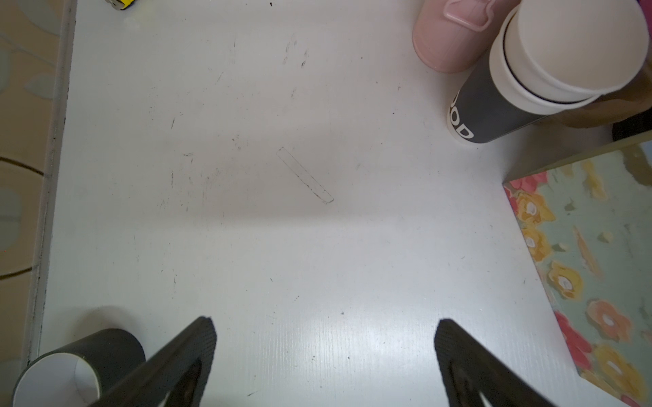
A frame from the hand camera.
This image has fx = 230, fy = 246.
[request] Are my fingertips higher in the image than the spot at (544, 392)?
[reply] yes
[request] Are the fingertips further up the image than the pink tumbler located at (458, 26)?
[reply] no
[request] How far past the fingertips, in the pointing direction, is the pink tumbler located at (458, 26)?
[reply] 8.7 in
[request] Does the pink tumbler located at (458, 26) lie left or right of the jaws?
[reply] right
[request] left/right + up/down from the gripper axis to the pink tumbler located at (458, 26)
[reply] 5.4 in right, 5.3 in up
